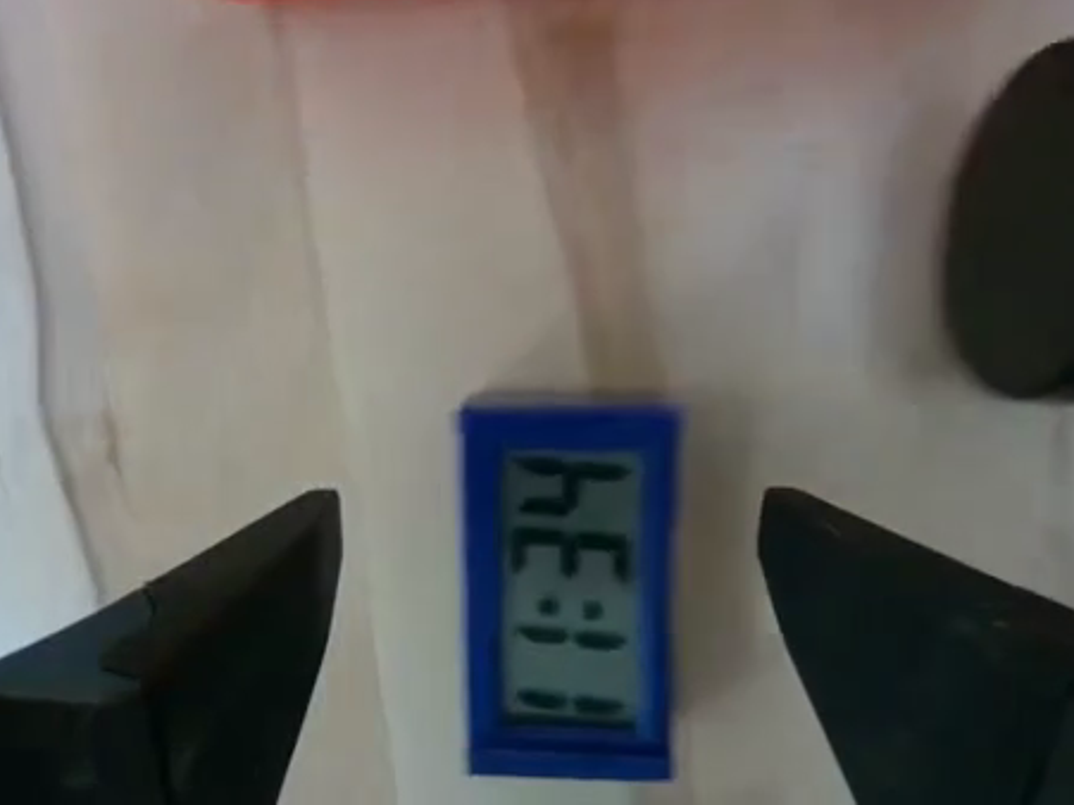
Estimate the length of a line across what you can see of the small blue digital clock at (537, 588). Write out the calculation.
Physical size ~ 3.3 cm
Edge pixels: (465, 588), (670, 588)
Apparent size = 670 - 465 = 205 px
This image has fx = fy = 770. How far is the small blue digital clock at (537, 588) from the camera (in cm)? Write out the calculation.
Distance from the camera = focal length * physical size / apparent size = 770 * 3.3 / 205 = 12.4 cm
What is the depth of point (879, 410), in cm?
12.6
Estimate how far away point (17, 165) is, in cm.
13.7
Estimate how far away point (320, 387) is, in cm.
13.6
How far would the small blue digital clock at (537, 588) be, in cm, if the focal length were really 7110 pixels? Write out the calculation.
Distance from the camera = focal length * physical size / apparent size = 7110 * 3.3 / 205 = 114.5 cm
